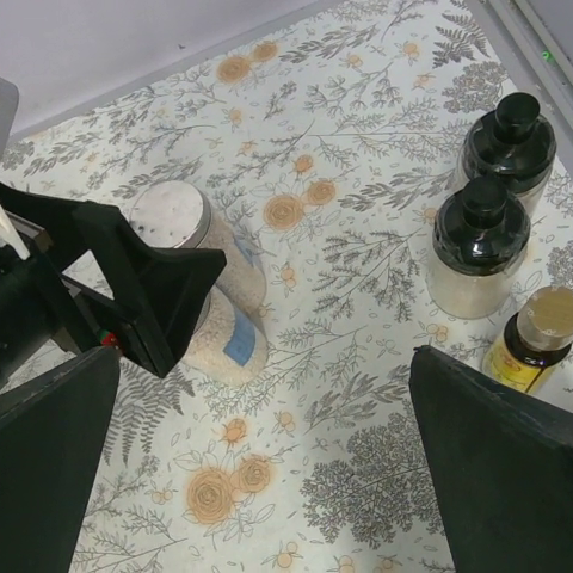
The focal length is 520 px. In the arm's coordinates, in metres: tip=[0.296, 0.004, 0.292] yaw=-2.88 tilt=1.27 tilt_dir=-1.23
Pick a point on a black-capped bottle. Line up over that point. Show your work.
Black-capped bottle: pixel (510, 146)
Spot straight below the gripper: (365, 448)
Error right in the image ~ 0.122 m
Error up in the image ~ 0.176 m
Image right, in the arm's axes = (cos(yaw), sin(yaw)) = (cos(-2.88), sin(-2.88)) = (-0.966, -0.259)
Image up, in the arm's axes = (-sin(yaw), cos(yaw)) = (0.259, -0.966)
Move = error right * image right + error up * image up = 0.122 * (-0.966, -0.259) + 0.176 * (0.259, -0.966) = (-0.072, -0.202) m
Target = tip + move = (0.296, 0.004) + (-0.072, -0.202) = (0.224, -0.198) m
Distance to move = sqrt((-0.072)**2 + (-0.202)**2) = 0.214 m
Lined up already (within 0.02 m)? 0.214 >= 0.02, so no
